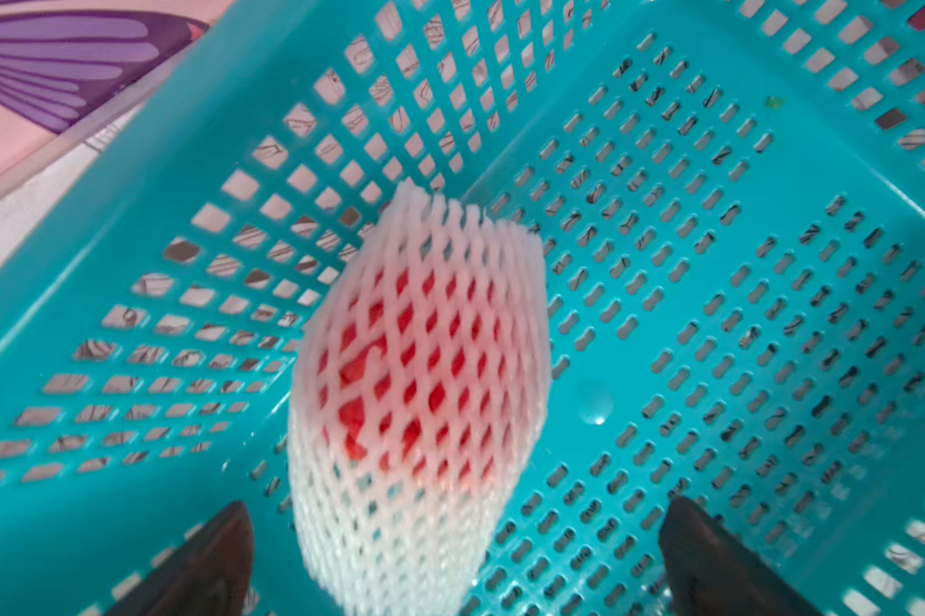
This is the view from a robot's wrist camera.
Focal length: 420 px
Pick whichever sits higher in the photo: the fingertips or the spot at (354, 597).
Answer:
The fingertips.
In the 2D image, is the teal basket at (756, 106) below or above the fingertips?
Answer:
Above.
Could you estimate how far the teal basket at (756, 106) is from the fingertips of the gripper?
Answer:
Roughly 19.0 cm.
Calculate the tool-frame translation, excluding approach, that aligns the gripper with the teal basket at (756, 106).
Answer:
Right by 12.3 cm, up by 7.2 cm.
